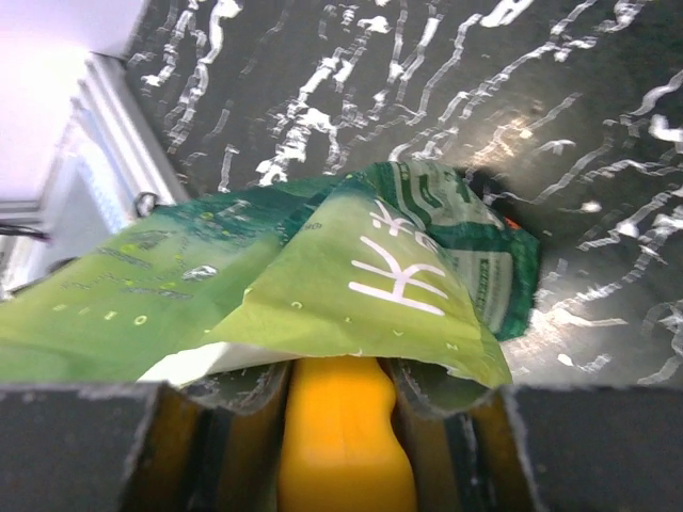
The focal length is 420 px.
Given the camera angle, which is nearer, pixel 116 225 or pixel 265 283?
pixel 265 283

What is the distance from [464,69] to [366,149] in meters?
0.083

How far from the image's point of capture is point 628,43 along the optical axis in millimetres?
208

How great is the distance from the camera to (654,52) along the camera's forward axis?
0.203 meters

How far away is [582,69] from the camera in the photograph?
8.68 inches

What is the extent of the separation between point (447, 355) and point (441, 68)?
22.4cm

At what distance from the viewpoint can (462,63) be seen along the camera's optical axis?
0.255 metres

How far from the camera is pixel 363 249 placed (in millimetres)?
133

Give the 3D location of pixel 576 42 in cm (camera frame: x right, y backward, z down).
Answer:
(12.3, -22.0, -11.6)

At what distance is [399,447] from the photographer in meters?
0.077

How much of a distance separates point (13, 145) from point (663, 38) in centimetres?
67.1

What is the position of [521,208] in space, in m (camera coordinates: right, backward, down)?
(0.105, -0.248, -0.031)

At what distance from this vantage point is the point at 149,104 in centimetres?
44.3

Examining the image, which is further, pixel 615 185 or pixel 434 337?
pixel 615 185

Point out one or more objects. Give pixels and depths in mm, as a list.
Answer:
- stiff yellow-orange scoop [344,459]: 73 mm

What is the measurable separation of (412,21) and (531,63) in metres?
0.083

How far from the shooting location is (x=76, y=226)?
57.1 centimetres

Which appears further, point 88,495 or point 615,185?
point 615,185
